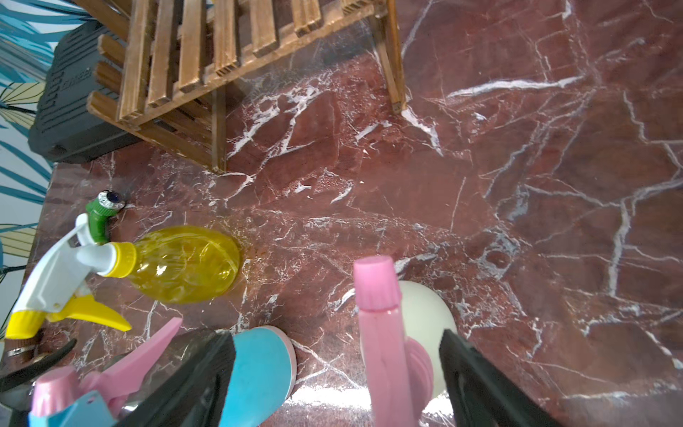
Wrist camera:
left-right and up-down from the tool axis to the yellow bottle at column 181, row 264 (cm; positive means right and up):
[-17, -8]
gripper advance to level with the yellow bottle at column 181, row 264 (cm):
15
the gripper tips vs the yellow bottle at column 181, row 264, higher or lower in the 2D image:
lower
